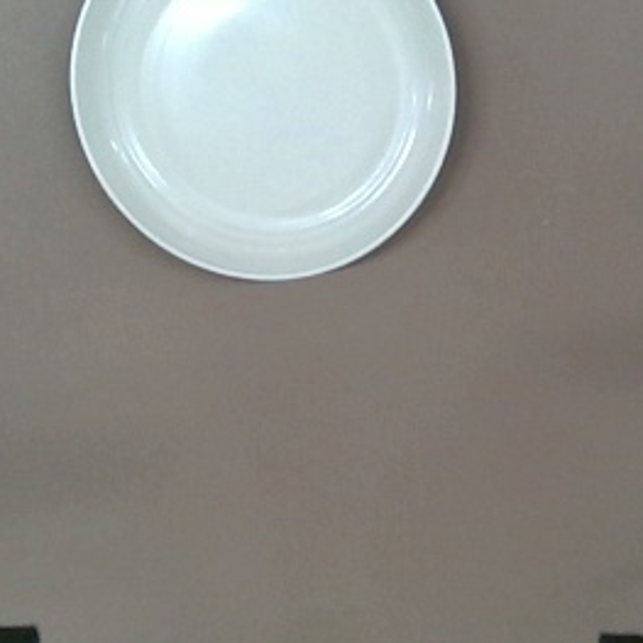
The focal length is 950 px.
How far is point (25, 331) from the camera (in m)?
0.555
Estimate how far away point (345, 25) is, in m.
0.493
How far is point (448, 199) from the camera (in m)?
0.527
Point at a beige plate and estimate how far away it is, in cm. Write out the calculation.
Location: (265, 84)
Opposite edges: (78, 137), (447, 32)
Size in the image = √((447 - 78)² + (137 - 32)²) = 384 px
Actual size ≈ 20.0 cm
Depth = focal length · actual size / size in the image = 950 · 20.0 / 384 = 49.5 cm
